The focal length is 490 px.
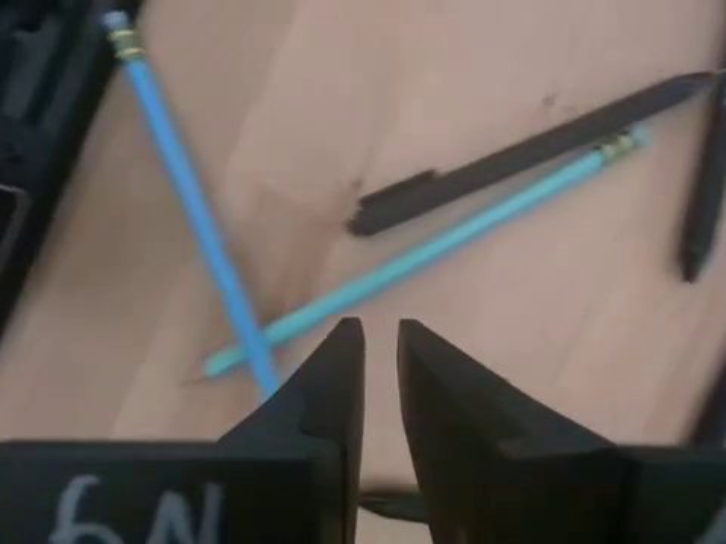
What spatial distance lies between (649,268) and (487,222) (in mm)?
67

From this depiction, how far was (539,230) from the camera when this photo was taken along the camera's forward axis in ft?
0.609

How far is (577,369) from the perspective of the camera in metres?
0.190

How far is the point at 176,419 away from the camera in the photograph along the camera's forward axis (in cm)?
17.3

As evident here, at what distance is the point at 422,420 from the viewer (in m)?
0.087

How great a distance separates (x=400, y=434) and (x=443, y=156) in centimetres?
10.3

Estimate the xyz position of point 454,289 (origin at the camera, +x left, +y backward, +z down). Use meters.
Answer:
(-0.033, -0.183, 0.006)

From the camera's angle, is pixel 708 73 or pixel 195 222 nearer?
pixel 195 222

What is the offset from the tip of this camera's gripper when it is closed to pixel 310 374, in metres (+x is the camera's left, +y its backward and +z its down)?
(0.011, 0.031, -0.002)

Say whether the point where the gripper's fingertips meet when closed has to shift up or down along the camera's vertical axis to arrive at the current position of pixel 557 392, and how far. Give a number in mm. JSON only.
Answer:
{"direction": "down", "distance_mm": 27}

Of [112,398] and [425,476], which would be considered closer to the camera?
[425,476]

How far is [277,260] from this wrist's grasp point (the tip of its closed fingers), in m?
0.076

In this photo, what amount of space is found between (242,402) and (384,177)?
0.315 feet

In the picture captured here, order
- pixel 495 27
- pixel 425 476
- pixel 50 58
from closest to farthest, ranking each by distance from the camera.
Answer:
pixel 425 476 → pixel 50 58 → pixel 495 27

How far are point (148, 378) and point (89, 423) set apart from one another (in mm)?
27

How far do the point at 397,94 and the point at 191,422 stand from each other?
0.139m

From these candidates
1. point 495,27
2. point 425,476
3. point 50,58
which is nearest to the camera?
point 425,476

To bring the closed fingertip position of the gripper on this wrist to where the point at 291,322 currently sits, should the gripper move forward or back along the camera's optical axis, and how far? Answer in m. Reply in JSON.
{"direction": "forward", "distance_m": 0.062}

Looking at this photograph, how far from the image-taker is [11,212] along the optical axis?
14.4 cm

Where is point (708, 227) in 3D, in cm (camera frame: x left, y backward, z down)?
(-12.6, -18.7, -1.6)

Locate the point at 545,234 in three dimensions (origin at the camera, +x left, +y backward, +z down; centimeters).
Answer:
(-6.7, -18.6, -1.4)

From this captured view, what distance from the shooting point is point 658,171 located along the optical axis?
190 mm

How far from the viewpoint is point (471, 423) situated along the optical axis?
0.220ft

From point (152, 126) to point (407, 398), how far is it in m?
0.132

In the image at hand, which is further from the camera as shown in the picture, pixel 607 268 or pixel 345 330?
pixel 607 268

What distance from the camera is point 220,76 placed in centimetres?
16.9

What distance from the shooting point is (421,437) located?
88 millimetres
